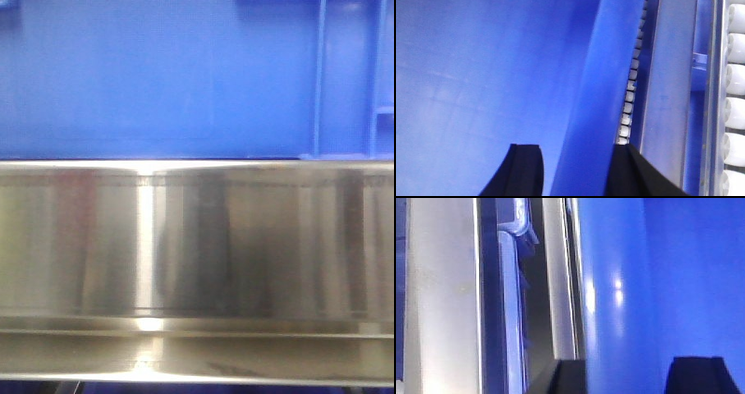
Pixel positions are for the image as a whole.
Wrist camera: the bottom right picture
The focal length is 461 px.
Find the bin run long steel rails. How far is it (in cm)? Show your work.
Position in the image: (444, 241)
Edges: (407, 269), (478, 269)
Span in pixels = 478 − 407 = 71 px
True span ≈ 3.7 cm
Depth = focal length × true span / span in pixels = 461 × 3.7 / 71 = 24.0 cm
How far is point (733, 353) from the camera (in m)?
0.259
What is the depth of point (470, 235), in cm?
25.6
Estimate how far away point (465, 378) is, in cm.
23.1
